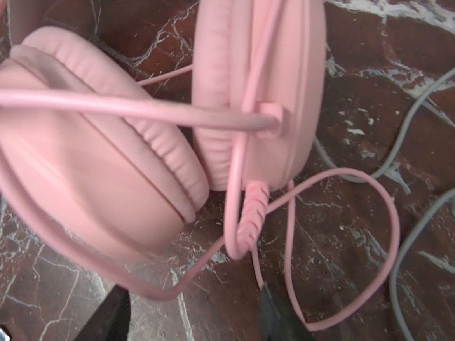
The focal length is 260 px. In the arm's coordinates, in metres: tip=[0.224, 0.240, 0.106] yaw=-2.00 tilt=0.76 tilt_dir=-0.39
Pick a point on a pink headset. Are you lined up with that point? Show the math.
Pink headset: at (71, 158)
Going straight down, the gripper lands at: (195, 264)
Gap right in the image: about -0.030 m
Gap up in the image: about 0.039 m
Image right, in the arm's axes = (cos(yaw), sin(yaw)) = (cos(-2.00), sin(-2.00)) = (-0.416, -0.909)
Image up, in the arm's axes = (-sin(yaw), cos(yaw)) = (0.909, -0.416)
Move = gap right * image right + gap up * image up = -0.030 * (-0.416, -0.909) + 0.039 * (0.909, -0.416) = (0.048, 0.011) m
New position = tip + move = (0.224, 0.240) + (0.048, 0.011) = (0.272, 0.251) m
Length of the move = sqrt(0.048^2 + 0.011^2) = 0.049 m
Lined up (within 0.02 m)? 0.049 >= 0.02, so no
